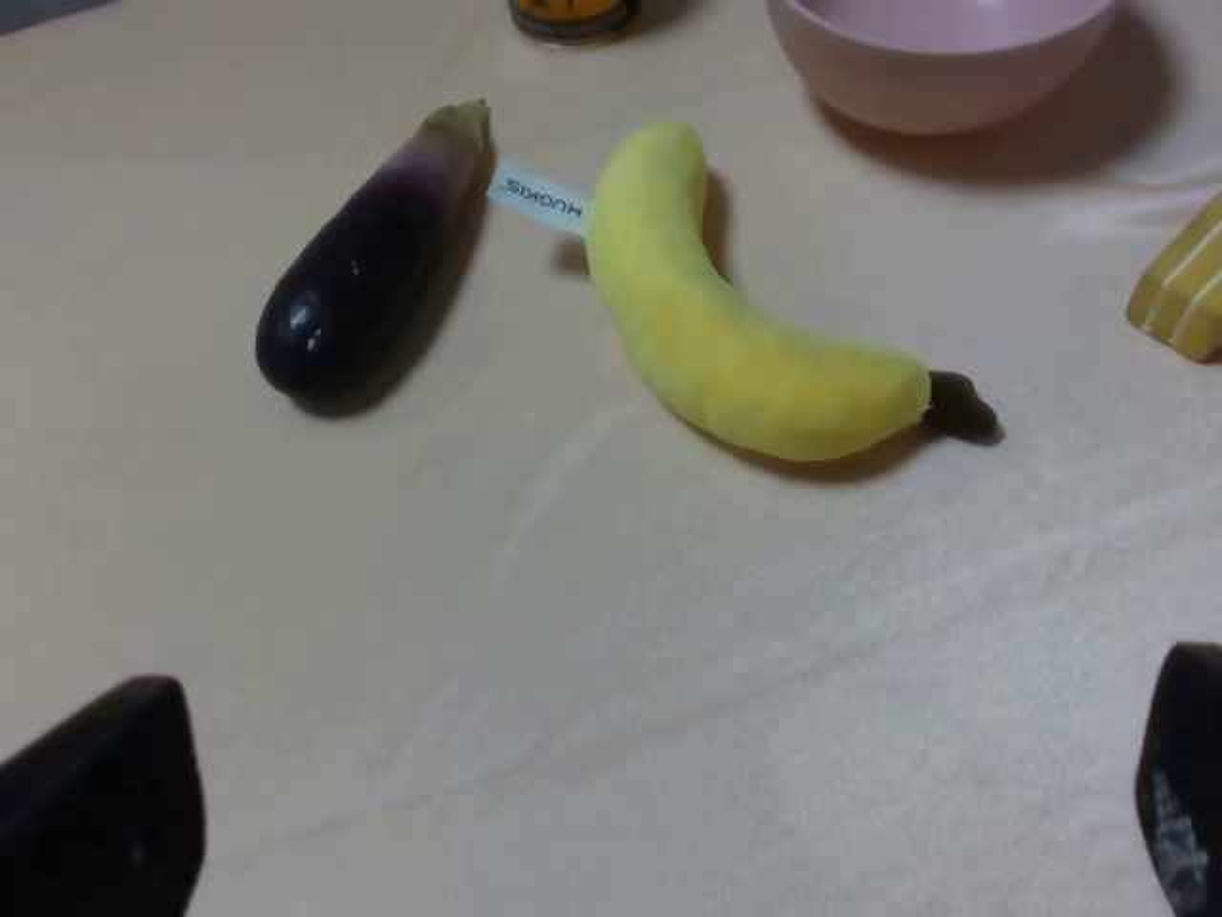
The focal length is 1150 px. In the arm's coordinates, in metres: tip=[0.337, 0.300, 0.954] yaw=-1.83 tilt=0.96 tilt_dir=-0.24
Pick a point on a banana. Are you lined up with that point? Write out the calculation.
Banana: pixel (736, 325)
Going straight down, the gripper lands: below the image
Offset right in the image: about 0.032 m
Offset up in the image: about 0.209 m
Image right, in the arm's axes = (cos(yaw), sin(yaw)) = (cos(-1.83), sin(-1.83)) = (-0.256, -0.967)
Image up, in the arm's axes = (-sin(yaw), cos(yaw)) = (0.967, -0.256)
Move = offset right * image right + offset up * image up = 0.032 * (-0.256, -0.967) + 0.209 * (0.967, -0.256) = (0.194, -0.084) m
Goal = tip + move = (0.337, 0.300) + (0.194, -0.084) = (0.531, 0.216) m
Length of the move = sqrt(0.194^2 + (-0.084)^2) = 0.211 m
Lined up (within 0.02 m)? 0.211 >= 0.02, so no
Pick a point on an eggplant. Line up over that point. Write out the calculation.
Eggplant: pixel (365, 258)
Going straight down, the gripper lands: below the image
Offset right in the image: about -0.103 m
Offset up in the image: about 0.258 m
Image right, in the arm's axes = (cos(yaw), sin(yaw)) = (cos(-1.83), sin(-1.83)) = (-0.256, -0.967)
Image up, in the arm's axes = (-sin(yaw), cos(yaw)) = (0.967, -0.256)
Move = offset right * image right + offset up * image up = -0.103 * (-0.256, -0.967) + 0.258 * (0.967, -0.256) = (0.276, 0.034) m
Goal = tip + move = (0.337, 0.300) + (0.276, 0.034) = (0.613, 0.334) m
Length of the move = sqrt(0.276^2 + 0.034^2) = 0.278 m
Lined up before the move (within 0.02 m)? 0.278 >= 0.02, so no
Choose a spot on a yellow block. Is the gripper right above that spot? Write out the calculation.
Yellow block: pixel (1184, 287)
Going straight down, the gripper lands: below the image
Offset right in the image: about 0.193 m
Offset up in the image: about 0.229 m
Image right, in the arm's axes = (cos(yaw), sin(yaw)) = (cos(-1.83), sin(-1.83)) = (-0.256, -0.967)
Image up, in the arm's axes = (-sin(yaw), cos(yaw)) = (0.967, -0.256)
Move = offset right * image right + offset up * image up = 0.193 * (-0.256, -0.967) + 0.229 * (0.967, -0.256) = (0.172, -0.245) m
Goal = tip + move = (0.337, 0.300) + (0.172, -0.245) = (0.509, 0.055) m
Length of the move = sqrt(0.172^2 + (-0.245)^2) = 0.299 m
Lined up (within 0.02 m)? 0.299 >= 0.02, so no
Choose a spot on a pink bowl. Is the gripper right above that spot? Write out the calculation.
Pink bowl: pixel (936, 65)
Going straight down, the gripper lands: below the image
Offset right in the image: about 0.110 m
Offset up in the image: about 0.307 m
Image right, in the arm's axes = (cos(yaw), sin(yaw)) = (cos(-1.83), sin(-1.83)) = (-0.256, -0.967)
Image up, in the arm's axes = (-sin(yaw), cos(yaw)) = (0.967, -0.256)
Move = offset right * image right + offset up * image up = 0.110 * (-0.256, -0.967) + 0.307 * (0.967, -0.256) = (0.269, -0.185) m
Goal = tip + move = (0.337, 0.300) + (0.269, -0.185) = (0.606, 0.115) m
Length of the move = sqrt(0.269^2 + (-0.185)^2) = 0.326 m
Lined up (within 0.02 m)? 0.326 >= 0.02, so no
